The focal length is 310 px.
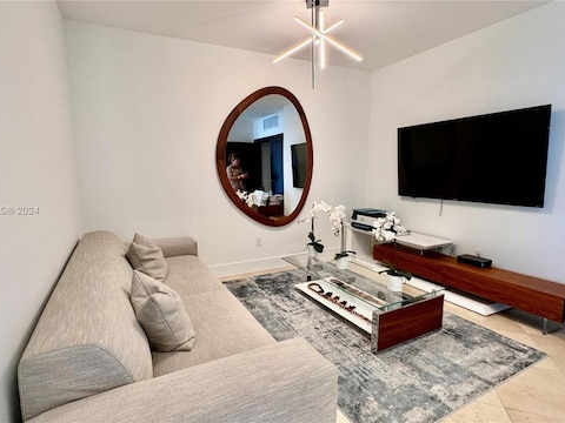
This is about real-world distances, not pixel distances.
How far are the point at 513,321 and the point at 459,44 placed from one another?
274 centimetres

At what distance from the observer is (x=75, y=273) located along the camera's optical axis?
1.54 m

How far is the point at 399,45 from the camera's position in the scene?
3440 mm

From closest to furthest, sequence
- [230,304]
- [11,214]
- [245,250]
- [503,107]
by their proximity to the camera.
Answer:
[11,214] < [230,304] < [503,107] < [245,250]

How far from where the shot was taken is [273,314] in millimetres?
2683

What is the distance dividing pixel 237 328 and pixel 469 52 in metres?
3.50

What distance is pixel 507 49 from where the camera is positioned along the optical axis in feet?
9.69

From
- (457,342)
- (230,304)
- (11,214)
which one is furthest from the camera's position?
(457,342)

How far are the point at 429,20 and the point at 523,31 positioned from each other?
80cm

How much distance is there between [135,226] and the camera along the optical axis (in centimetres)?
313

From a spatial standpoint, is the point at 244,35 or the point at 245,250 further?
the point at 245,250

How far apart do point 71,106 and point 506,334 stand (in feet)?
13.6

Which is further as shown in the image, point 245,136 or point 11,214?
point 245,136

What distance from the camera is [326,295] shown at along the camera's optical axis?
2.84m

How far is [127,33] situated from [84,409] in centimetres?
322

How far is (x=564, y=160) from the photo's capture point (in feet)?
8.75

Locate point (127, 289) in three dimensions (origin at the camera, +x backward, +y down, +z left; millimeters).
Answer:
(-1580, 417, 828)

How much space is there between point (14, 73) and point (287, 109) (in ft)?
9.73

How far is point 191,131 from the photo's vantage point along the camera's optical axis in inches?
130

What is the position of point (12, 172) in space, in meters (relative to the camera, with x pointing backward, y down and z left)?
(-1.10, -0.15, 1.02)

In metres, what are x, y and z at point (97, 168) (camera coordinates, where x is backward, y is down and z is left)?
(-2.90, -0.42, 1.83)

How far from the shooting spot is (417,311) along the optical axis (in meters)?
2.29
